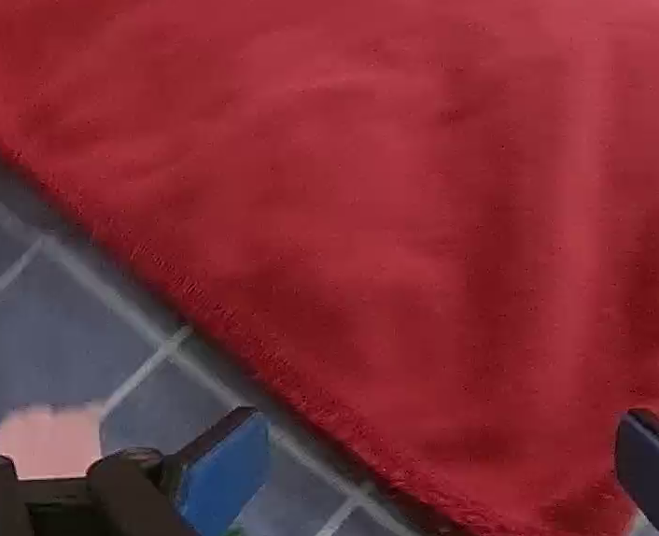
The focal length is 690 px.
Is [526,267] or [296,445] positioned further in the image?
[526,267]

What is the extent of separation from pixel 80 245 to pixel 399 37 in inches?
5.89

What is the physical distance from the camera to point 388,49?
268 mm

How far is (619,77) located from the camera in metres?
0.255

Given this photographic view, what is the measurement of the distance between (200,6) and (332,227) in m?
0.144

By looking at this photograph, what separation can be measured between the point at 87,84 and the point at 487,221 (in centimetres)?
17.2

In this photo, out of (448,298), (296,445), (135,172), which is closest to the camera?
(296,445)

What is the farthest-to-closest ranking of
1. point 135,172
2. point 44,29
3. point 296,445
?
point 44,29 → point 135,172 → point 296,445

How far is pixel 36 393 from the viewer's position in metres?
0.196

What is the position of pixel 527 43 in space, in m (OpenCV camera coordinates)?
(0.080, -0.093, 0.266)

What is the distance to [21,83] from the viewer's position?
27.4cm

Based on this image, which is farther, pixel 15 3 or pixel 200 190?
pixel 15 3

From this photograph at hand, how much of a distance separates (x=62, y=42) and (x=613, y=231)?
24.6cm

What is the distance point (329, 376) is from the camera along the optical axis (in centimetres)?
19.4

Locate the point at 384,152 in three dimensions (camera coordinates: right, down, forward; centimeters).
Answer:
(1.9, -4.0, 23.8)

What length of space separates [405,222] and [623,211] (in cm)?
7.8

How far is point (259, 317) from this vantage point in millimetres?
203

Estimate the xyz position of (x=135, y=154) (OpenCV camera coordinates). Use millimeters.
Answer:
(-71, -40, 242)

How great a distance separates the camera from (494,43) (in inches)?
10.51

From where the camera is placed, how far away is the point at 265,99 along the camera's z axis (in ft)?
0.814

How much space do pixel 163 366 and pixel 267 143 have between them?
8.4cm

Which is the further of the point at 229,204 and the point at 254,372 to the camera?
the point at 229,204

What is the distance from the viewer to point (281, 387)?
0.192 meters
